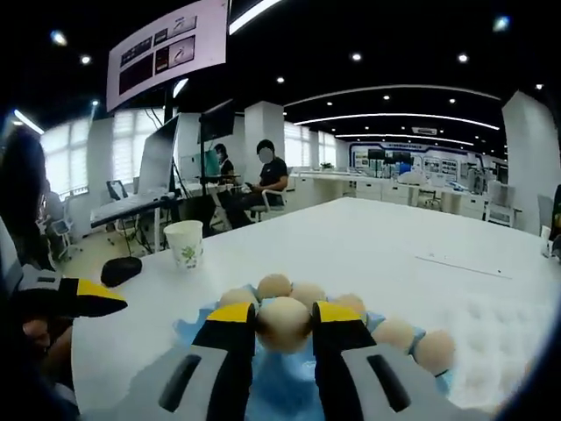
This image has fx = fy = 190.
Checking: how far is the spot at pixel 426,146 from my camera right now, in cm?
Looking through the camera, the spot at pixel 426,146 is about 452.2 centimeters away.
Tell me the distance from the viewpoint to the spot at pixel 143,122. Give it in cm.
Seen from the camera, the spot at pixel 143,122 lies at a depth of 301.5 centimeters.
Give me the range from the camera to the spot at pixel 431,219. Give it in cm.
The camera is separated from the spot at pixel 431,219 by 55.3 centimeters.
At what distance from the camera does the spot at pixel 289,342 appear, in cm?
The spot at pixel 289,342 sits 8.9 centimeters from the camera.
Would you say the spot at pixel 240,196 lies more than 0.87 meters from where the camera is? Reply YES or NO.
YES
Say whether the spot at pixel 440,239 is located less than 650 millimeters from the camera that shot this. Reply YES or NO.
YES
